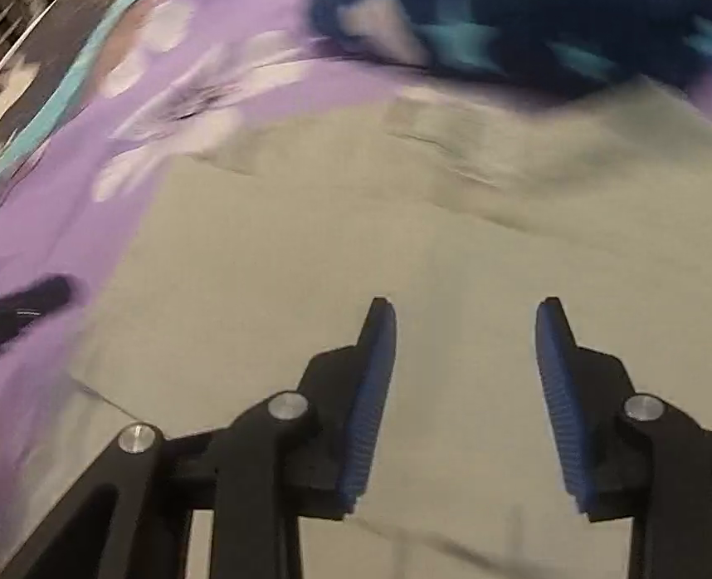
**Distance between the surface at (261, 188) and the surface at (95, 332) please
(in cm)**
approx. 14.9 centimeters

**Distance between the surface at (566, 142) and the surface at (373, 227) please
(in cm)**
approx. 10.7 centimeters

**How far does the surface at (481, 279) lie from the point of view of this shot, in cm?**
approx. 22.4 centimeters

